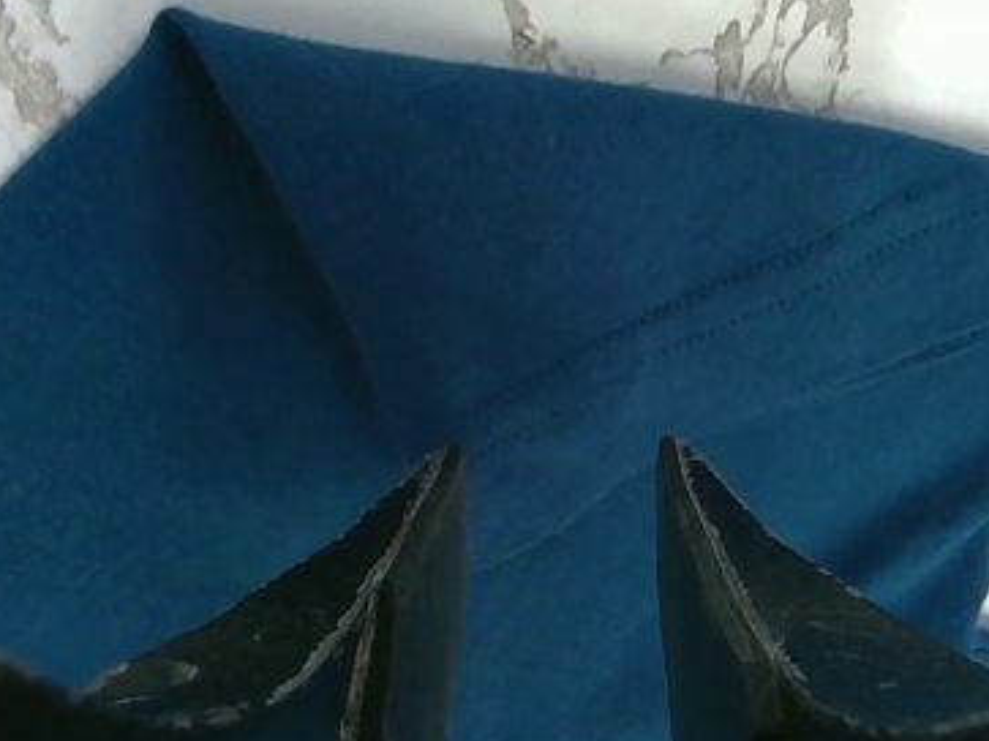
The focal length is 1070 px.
sideways offset of the blue cloth near (295, 268) from fingertips (m; use signs: + is left): +0.034
approach-axis distance from the gripper tips to the blue cloth near (295, 268) (m): 0.015
